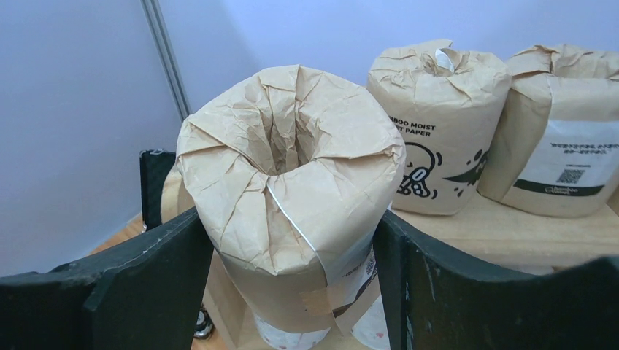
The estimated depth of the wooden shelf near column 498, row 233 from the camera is 25.8 centimetres.
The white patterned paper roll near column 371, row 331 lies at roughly 36.7 centimetres from the camera.
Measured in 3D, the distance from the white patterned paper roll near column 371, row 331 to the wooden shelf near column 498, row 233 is 19.4 centimetres.
